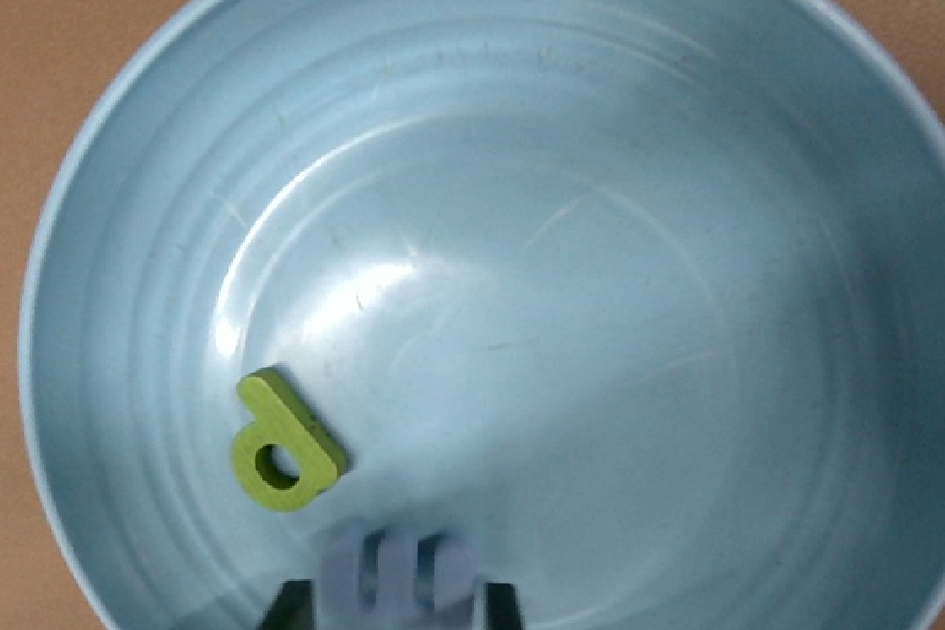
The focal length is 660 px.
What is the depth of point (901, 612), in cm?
13.5
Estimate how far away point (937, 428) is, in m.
0.129
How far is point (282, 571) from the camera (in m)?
0.170
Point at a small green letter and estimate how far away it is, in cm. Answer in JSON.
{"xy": [284, 424], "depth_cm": 15.3}
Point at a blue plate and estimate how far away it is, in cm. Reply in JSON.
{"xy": [603, 259], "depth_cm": 14.3}
